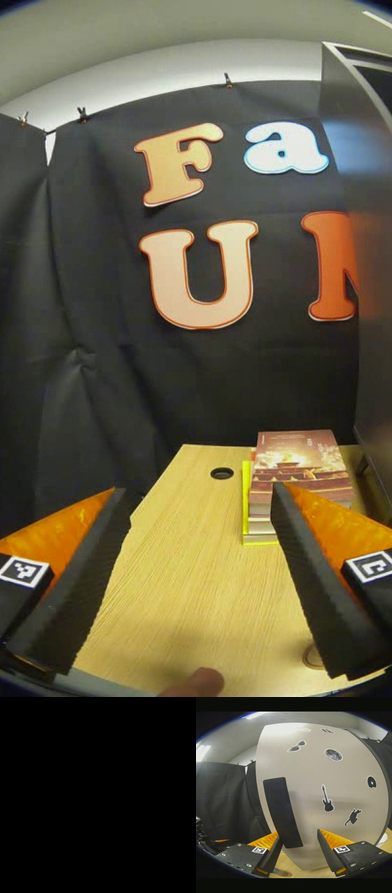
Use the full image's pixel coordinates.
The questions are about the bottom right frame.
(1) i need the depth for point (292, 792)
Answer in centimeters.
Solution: 14.5 centimeters.
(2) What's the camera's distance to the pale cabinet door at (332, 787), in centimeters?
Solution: 13.9 centimeters.
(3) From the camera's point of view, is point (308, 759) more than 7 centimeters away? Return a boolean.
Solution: True
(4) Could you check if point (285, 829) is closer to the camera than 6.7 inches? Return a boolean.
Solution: True
